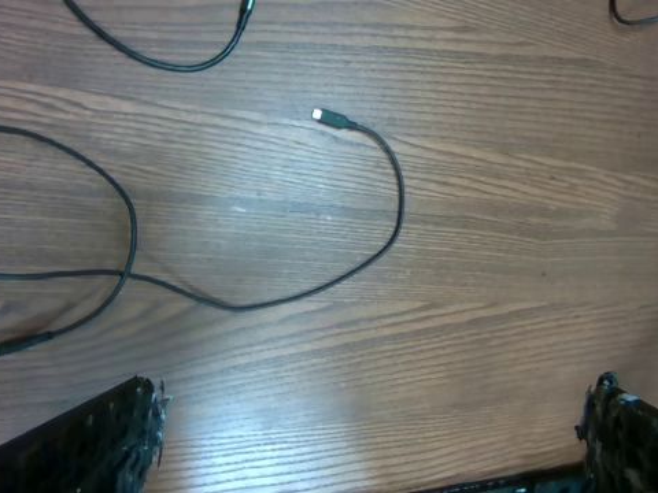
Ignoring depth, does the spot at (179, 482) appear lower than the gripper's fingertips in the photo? yes
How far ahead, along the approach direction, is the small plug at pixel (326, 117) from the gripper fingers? 0.343 m
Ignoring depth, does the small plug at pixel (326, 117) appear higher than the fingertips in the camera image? yes
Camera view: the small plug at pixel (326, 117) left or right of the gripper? left
